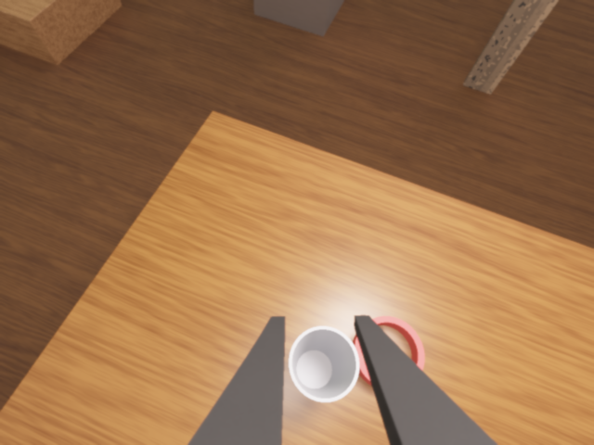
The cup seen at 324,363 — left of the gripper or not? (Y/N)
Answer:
N
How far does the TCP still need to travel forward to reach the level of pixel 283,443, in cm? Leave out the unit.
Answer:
22.9
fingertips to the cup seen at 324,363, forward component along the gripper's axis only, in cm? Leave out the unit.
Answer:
28.7
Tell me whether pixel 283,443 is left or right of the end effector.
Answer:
left
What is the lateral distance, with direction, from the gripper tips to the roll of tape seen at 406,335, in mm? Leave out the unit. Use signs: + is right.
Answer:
147
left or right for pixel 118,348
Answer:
left
